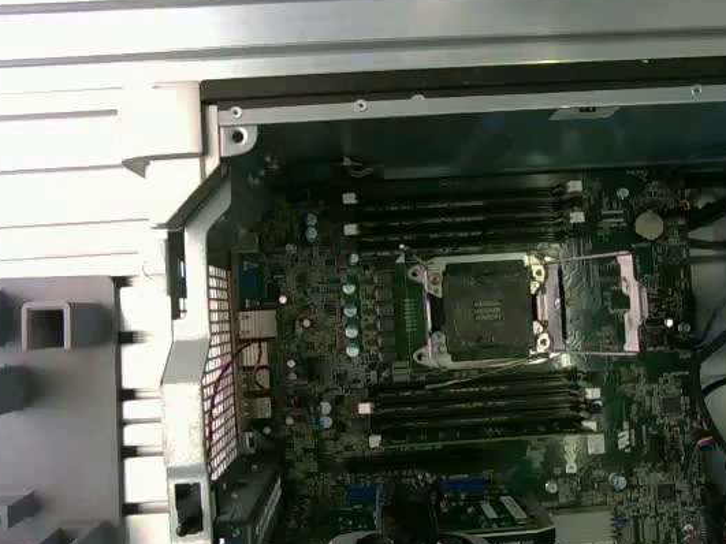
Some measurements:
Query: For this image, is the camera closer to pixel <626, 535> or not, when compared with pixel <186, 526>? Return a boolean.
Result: false
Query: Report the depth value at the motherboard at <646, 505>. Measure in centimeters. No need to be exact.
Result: 35 cm
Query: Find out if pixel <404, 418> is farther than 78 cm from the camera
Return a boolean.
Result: false
